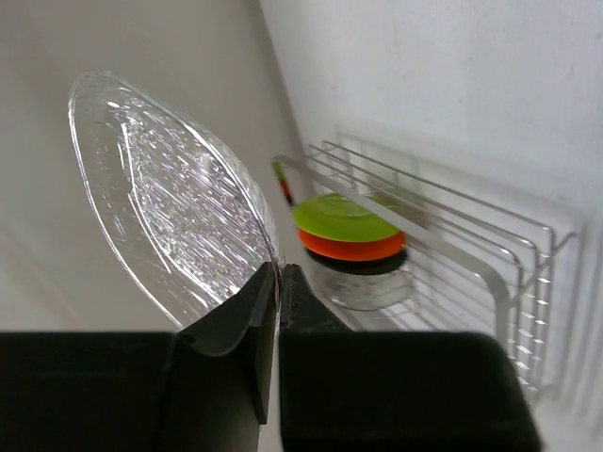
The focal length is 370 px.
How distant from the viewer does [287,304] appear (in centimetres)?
9.7

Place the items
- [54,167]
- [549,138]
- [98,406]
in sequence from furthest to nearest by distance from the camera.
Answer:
[54,167], [549,138], [98,406]

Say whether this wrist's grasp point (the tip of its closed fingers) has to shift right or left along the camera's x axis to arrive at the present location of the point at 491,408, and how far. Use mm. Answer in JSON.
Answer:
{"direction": "right", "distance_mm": 21}

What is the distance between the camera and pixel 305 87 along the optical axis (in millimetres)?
600

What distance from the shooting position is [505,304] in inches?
10.54

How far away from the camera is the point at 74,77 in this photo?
0.54 metres

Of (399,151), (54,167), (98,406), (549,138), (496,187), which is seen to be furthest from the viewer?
(54,167)

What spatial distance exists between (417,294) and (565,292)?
0.940ft

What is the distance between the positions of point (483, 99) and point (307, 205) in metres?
0.26

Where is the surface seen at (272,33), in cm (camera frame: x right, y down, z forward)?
(-3.6, -32.2, 60.4)

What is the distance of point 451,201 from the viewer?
428mm

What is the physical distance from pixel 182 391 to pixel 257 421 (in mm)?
43

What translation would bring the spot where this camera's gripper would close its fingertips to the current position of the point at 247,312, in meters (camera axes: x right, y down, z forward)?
(-0.006, 0.004, -0.058)

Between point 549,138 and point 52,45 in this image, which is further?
point 52,45

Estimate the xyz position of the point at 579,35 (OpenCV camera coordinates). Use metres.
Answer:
(0.182, -0.124, 0.234)

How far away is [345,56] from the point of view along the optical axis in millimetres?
465

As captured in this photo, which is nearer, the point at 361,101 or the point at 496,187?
the point at 496,187

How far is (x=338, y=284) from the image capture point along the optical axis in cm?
55.7

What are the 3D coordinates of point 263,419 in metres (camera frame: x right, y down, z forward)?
(-0.007, 0.043, 0.083)

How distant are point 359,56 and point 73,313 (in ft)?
2.14

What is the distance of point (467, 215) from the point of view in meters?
0.41

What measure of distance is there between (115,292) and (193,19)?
1.644ft

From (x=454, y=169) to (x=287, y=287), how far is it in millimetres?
345

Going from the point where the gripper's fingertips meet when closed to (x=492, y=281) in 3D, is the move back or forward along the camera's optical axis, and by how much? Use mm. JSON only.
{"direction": "forward", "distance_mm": 114}

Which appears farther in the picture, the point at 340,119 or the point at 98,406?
the point at 340,119

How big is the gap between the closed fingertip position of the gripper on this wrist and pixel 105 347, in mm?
117

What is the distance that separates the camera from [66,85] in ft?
1.75
